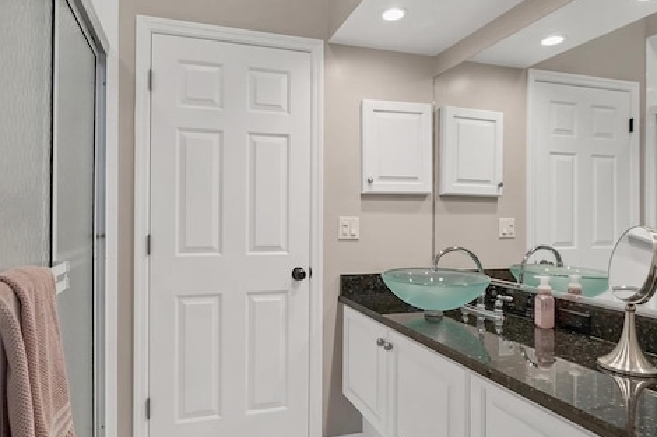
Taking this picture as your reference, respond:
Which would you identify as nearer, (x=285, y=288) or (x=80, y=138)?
(x=80, y=138)

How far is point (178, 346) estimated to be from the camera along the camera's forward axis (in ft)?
6.30

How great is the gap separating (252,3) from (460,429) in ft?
6.73

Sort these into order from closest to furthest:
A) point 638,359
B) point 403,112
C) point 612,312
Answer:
point 638,359
point 612,312
point 403,112

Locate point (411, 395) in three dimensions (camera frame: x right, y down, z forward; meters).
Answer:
(0.30, 0.66, 1.58)

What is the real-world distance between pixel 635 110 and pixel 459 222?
0.94 meters

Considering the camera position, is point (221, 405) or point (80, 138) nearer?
point (80, 138)

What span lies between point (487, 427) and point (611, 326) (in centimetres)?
60

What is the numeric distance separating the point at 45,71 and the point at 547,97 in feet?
5.90

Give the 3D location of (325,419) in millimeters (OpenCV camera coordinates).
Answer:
(-26, 1062, 2191)

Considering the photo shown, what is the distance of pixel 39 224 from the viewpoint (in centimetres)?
102

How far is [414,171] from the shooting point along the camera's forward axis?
2.32 metres

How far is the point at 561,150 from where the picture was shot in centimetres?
171

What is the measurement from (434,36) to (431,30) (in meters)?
0.09

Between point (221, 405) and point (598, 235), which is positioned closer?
point (598, 235)

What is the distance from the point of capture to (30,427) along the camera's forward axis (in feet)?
1.96

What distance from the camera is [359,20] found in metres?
1.97

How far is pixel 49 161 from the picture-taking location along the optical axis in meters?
1.09

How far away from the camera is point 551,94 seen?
5.70ft

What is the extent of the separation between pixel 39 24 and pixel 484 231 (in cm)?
195

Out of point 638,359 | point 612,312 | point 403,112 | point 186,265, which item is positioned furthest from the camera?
point 403,112

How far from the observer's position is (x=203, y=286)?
196 cm

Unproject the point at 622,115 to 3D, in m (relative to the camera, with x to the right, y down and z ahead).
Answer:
(0.98, -0.35, 1.47)
